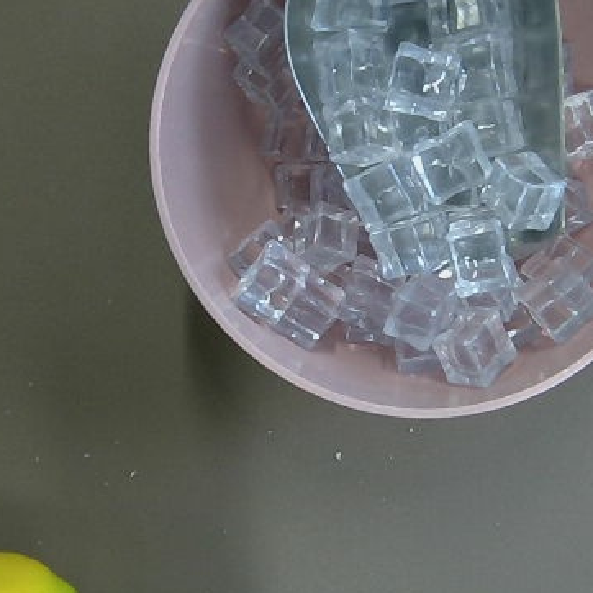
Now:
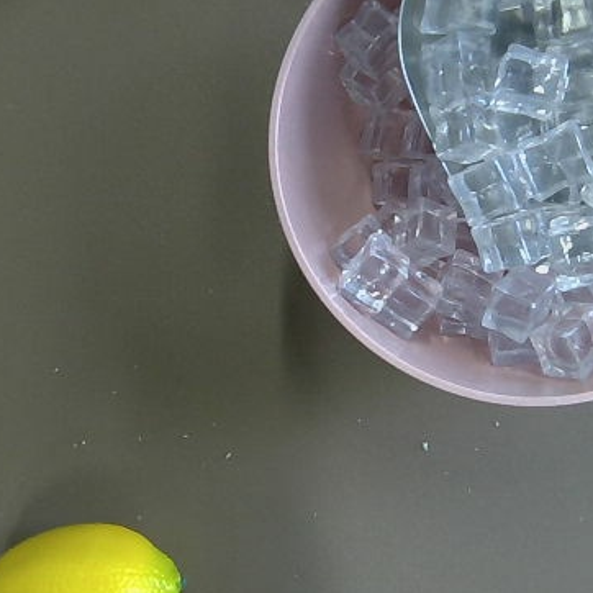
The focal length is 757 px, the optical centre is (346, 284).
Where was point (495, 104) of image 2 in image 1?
[389, 104]
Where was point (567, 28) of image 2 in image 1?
[462, 25]
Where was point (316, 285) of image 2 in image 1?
[204, 298]
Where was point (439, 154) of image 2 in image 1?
[333, 157]
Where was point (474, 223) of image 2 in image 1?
[372, 228]
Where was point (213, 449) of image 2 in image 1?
[116, 468]
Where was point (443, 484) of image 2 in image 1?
[357, 494]
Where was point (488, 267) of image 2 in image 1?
[388, 274]
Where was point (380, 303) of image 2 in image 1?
[280, 313]
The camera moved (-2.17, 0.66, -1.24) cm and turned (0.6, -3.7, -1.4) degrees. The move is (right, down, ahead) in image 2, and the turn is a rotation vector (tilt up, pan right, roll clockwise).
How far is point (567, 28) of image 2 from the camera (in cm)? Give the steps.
Match in image 1: (462, 25)
Lens distortion: small
With the camera's turn undone = (462, 25) rotated by (-0.6, 3.7, 1.4) degrees = (518, 34)
Disparity in x = 518 − 567 = -49 px
Pixels from centre = 518 − 346 = 172 px
Depth = (focal length × move right − pixels from centre × move ahead) / disparity = (757 × (-2.17) − 172 × (-1.24)) / (-49) = (-1642.69 − (-213.28)) / (-49) = -1429.41 / (-49) = 29.2 cm
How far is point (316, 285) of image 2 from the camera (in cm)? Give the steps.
Match in image 1: (204, 298)
Lens distortion: small
With the camera's turn undone = (204, 298) rotated by (-0.6, 3.7, 1.4) degrees = (254, 303)
Disparity in x = 254 − 316 = -62 px
Pixels from centre = 254 − 346 = -92 px
Depth = (focal length × move right − pixels from centre × move ahead) / disparity = (757 × (-2.17) − (-92) × (-1.24)) / (-62) = (-1642.69 − 114.08) / (-62) = -1756.77 / (-62) = 28.3 cm
